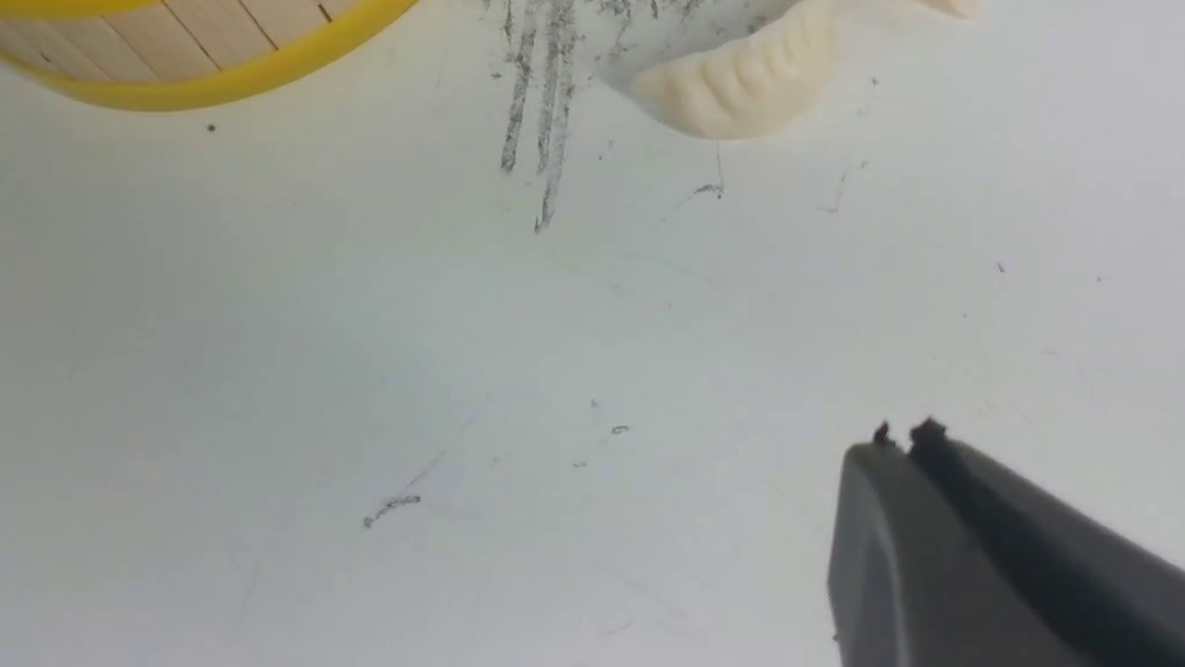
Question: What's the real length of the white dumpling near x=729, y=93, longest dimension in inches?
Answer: 1.9 inches.

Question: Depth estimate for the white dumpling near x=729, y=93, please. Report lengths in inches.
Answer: 11.1 inches.

